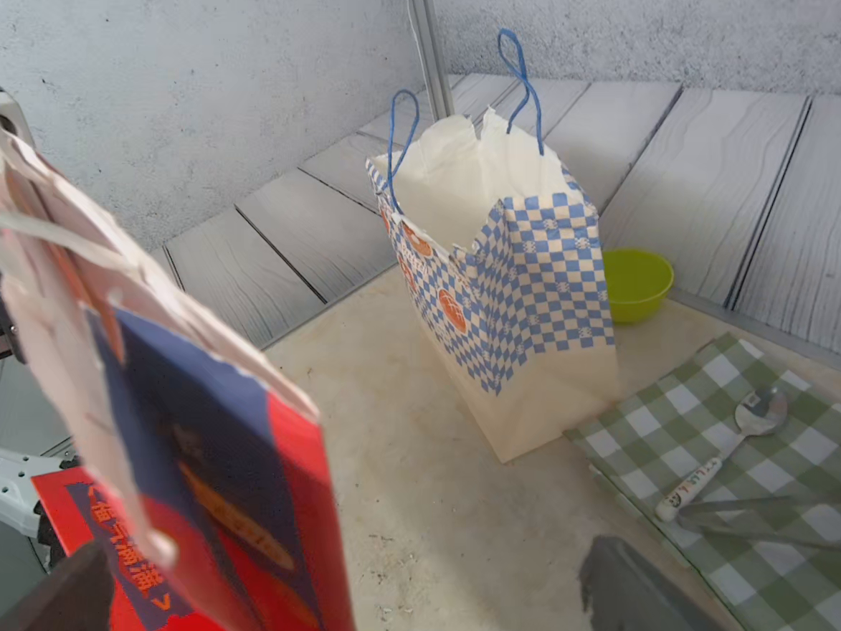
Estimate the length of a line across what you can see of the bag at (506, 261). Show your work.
Actual size ~ 37.1 cm
Edges: (441, 119), (580, 422)
Size in pixels = sqrt((580 - 441)**2 + (422 - 119)**2) = 333 px
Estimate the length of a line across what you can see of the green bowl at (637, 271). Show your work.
Actual size ~ 9.2 cm
Edges: (635, 249), (646, 318)
Size in pixels = sqrt((646 - 635)**2 + (318 - 249)**2) = 70 px
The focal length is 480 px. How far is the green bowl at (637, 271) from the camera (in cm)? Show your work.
Depth = focal length * actual size / size in pixels = 480 * 9.2 / 70 = 63.1 cm
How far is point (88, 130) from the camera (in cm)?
65.6
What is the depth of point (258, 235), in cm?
82.3
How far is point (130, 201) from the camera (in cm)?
71.7
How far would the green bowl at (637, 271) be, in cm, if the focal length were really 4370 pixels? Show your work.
Depth = focal length * actual size / size in pixels = 4370 * 9.2 / 70 = 574.3 cm
